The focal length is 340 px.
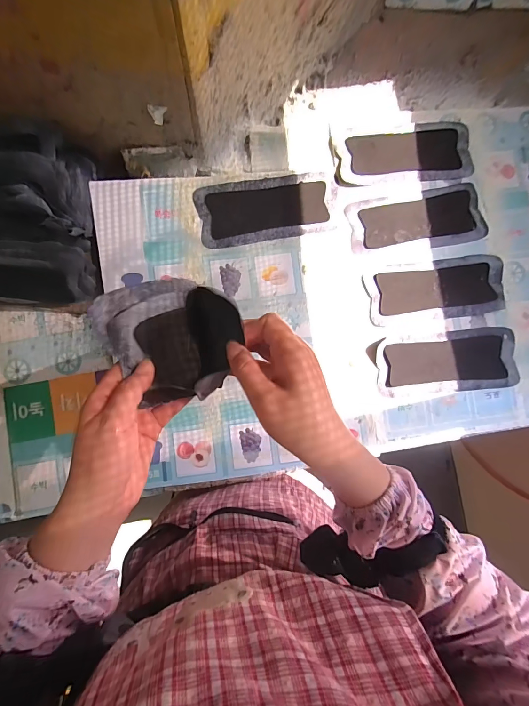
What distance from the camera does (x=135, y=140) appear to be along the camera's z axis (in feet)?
1.624

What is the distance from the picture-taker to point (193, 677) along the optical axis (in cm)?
14.9

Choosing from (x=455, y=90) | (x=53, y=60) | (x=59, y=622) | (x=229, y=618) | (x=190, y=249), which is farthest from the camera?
(x=455, y=90)

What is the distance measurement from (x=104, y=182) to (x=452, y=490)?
1.408 m

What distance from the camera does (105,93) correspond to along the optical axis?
43.4 centimetres

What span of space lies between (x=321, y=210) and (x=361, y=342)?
0.219 m

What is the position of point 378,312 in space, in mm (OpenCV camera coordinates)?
(177, -62, 541)

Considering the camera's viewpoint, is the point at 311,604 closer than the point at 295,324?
Yes

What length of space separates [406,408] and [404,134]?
438 mm

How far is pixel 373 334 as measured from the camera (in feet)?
1.763

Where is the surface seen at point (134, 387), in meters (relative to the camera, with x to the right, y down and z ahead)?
(-0.098, 0.027, 0.251)

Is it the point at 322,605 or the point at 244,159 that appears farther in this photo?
the point at 244,159

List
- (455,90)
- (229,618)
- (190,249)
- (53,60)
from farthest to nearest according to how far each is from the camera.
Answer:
1. (455,90)
2. (190,249)
3. (53,60)
4. (229,618)

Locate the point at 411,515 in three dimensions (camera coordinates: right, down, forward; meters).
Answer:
(0.105, 0.116, 0.239)

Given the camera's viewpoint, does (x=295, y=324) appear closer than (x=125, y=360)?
No

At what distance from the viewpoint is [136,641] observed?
0.193 m

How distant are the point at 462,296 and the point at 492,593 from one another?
1.407 feet

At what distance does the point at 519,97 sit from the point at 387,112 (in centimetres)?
22.7

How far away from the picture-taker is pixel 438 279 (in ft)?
1.823

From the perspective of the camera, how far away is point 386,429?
0.527 meters

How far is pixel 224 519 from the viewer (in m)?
0.354

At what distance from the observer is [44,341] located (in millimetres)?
523

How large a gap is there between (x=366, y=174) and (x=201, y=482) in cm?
54.8
